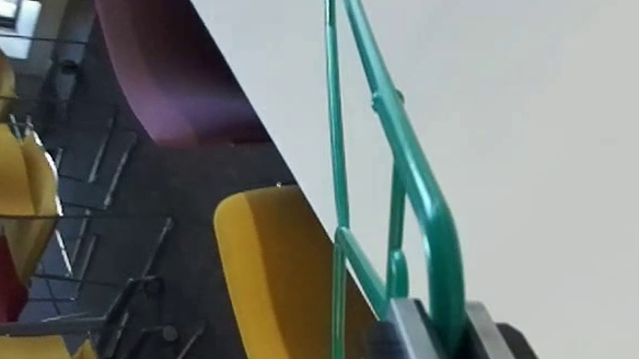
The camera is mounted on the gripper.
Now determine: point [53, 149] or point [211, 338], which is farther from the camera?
point [53, 149]
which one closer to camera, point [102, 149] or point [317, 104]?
point [317, 104]
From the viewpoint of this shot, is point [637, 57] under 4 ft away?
yes
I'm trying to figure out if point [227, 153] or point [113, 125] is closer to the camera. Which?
point [227, 153]
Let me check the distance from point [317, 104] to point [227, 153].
roughly 5.3 ft
